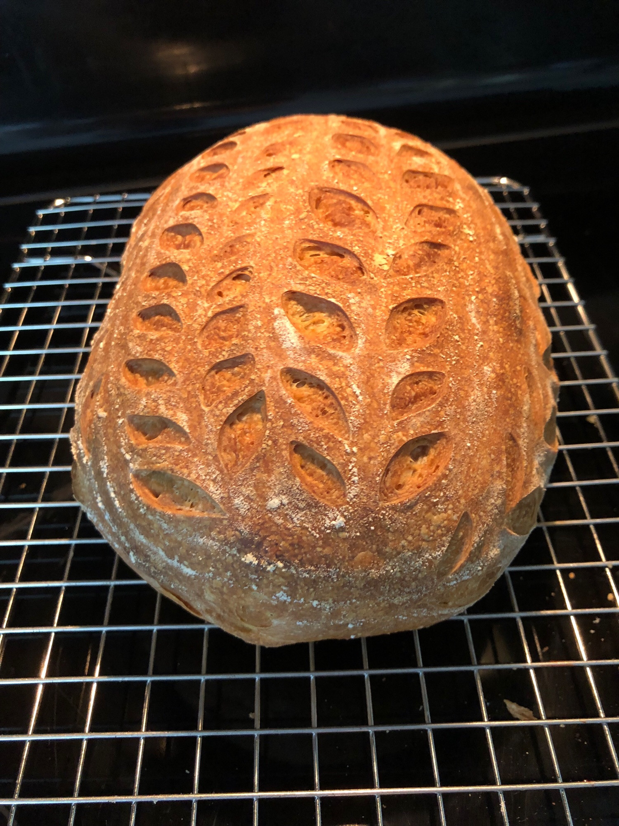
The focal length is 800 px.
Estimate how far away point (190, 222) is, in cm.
33.8
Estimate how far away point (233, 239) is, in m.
0.325
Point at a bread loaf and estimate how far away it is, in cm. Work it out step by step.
Position in the image: (318, 387)
Opposite edges: (294, 639), (343, 119)
Apparent size = √((343 − 294)² + (639 − 119)²) = 522 px
Real size ≈ 19.5 cm
Distance = focal length × real size ÷ apparent size = 800 × 19.5 ÷ 522 = 29.9 cm
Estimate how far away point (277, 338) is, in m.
0.296
